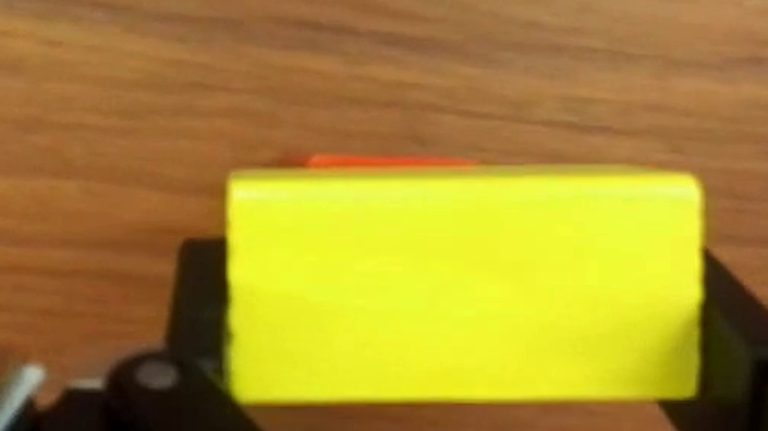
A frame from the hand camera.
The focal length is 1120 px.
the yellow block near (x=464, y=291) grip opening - 3.1 centimetres
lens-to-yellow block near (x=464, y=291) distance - 14.2 centimetres
